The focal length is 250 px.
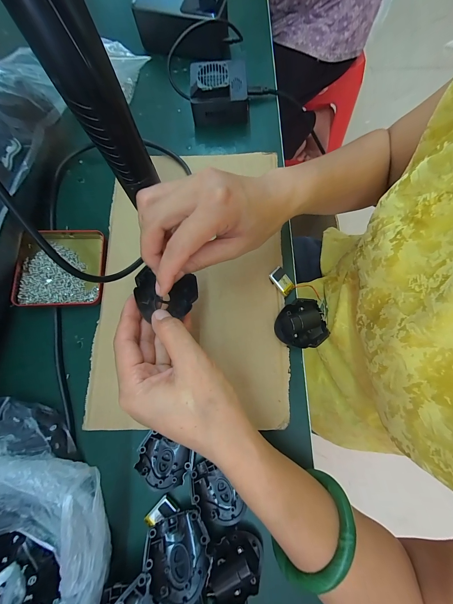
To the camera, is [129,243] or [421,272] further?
[129,243]

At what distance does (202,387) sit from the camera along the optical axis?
16.9 cm

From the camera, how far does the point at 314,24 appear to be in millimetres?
632

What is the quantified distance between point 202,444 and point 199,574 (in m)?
0.146

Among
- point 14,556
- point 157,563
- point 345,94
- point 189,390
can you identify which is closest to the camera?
point 189,390

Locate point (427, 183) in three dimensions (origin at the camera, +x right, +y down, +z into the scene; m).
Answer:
(0.176, -0.102, 0.217)

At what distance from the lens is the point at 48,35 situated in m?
0.145

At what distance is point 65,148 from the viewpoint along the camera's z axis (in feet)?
1.236

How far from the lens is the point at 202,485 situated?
23.9 cm

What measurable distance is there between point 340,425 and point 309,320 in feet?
0.688

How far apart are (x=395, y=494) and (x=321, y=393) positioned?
0.223 metres

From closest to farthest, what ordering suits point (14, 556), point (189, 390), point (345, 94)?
point (189, 390) → point (14, 556) → point (345, 94)

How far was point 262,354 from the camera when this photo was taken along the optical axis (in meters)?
0.272

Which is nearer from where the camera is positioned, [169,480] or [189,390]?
[189,390]

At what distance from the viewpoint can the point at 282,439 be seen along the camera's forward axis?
244 millimetres

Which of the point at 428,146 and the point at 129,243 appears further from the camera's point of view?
the point at 129,243

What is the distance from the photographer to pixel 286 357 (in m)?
0.270

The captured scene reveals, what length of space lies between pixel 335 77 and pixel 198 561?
3.567ft

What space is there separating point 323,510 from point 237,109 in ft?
1.521

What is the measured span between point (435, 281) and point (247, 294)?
6.92 inches

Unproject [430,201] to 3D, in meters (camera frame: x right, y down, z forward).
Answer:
(0.173, -0.084, 0.209)

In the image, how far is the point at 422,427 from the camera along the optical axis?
0.615 ft

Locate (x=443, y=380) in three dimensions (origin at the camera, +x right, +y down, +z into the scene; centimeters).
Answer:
(16.8, 6.2, 18.2)
